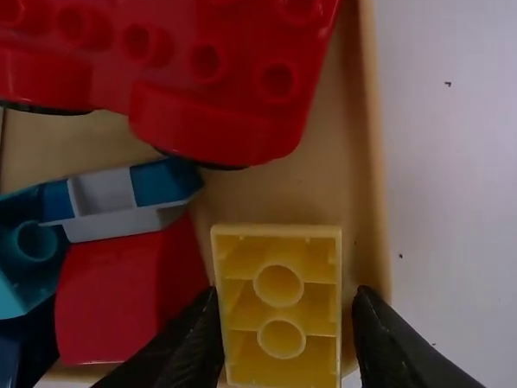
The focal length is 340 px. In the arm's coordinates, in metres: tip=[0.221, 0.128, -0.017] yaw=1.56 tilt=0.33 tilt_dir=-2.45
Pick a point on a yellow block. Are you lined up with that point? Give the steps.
Yellow block: pixel (322, 297)
Where the gripper would land: (285, 306)
Offset right in the image ≈ 0.011 m
Offset up in the image ≈ 0.006 m
Image right, in the arm's axes = (cos(yaw), sin(yaw)) = (cos(1.56), sin(1.56)) = (0.011, 1.000)
Image up, in the arm's axes = (-sin(yaw), cos(yaw)) = (-1.000, 0.011)
Move = offset right * image right + offset up * image up = 0.011 * (0.011, 1.000) + 0.006 * (-1.000, 0.011) = (-0.006, 0.011) m
New position = tip + move = (0.221, 0.128) + (-0.006, 0.011) = (0.215, 0.139) m
Distance to move = sqrt((-0.006)^2 + 0.011^2) = 0.013 m
Lined up (within 0.02 m)? 0.013 < 0.02, so yes
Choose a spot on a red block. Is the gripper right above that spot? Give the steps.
Red block: pixel (108, 294)
Where the gripper would land: (285, 306)
Offset right in the image ≈ -0.044 m
Offset up in the image ≈ 0.007 m
Image right, in the arm's axes = (cos(yaw), sin(yaw)) = (cos(1.56), sin(1.56)) = (0.011, 1.000)
Image up, in the arm's axes = (-sin(yaw), cos(yaw)) = (-1.000, 0.011)
Move = offset right * image right + offset up * image up = -0.044 * (0.011, 1.000) + 0.007 * (-1.000, 0.011) = (-0.007, -0.044) m
New position = tip + move = (0.221, 0.128) + (-0.007, -0.044) = (0.214, 0.084) m
Distance to move = sqrt((-0.007)^2 + (-0.044)^2) = 0.045 m
Lined up (within 0.02 m)? 0.045 >= 0.02, so no
